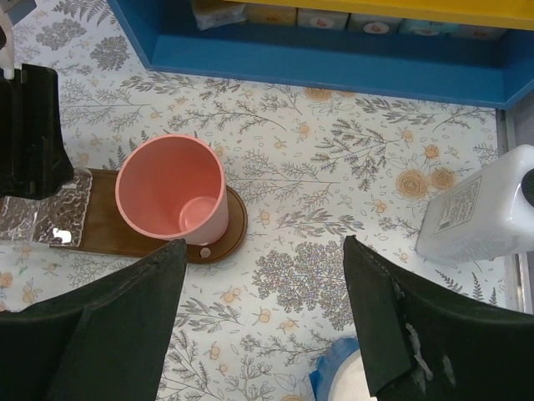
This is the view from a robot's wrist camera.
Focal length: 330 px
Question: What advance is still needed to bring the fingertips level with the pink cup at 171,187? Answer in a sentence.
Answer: The remaining forward travel before the fingers are even with the pink cup at 171,187 is 5.9 inches.

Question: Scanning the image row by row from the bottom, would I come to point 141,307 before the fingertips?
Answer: Yes.

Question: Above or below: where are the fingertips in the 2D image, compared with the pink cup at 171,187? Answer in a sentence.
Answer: In the 2D image, the fingertips are below the pink cup at 171,187.

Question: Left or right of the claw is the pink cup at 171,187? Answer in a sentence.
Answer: To bring the tool in line with the pink cup at 171,187, nudge it left.

